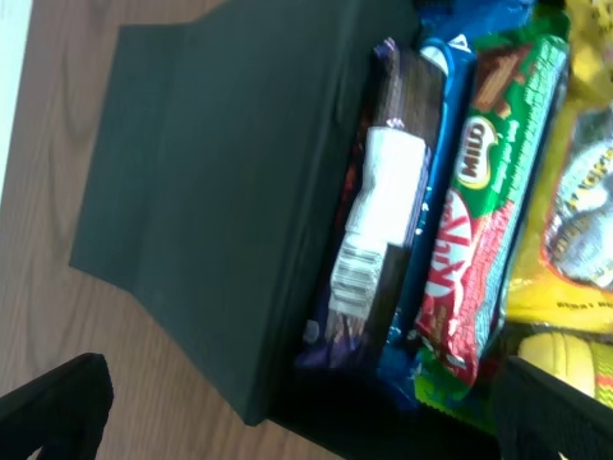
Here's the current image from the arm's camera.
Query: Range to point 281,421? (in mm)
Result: 158 millimetres
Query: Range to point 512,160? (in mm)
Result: 148 millimetres
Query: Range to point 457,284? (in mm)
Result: 150 millimetres
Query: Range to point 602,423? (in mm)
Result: 64 millimetres
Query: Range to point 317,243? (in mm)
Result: 162 millimetres
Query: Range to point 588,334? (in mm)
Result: 139 millimetres
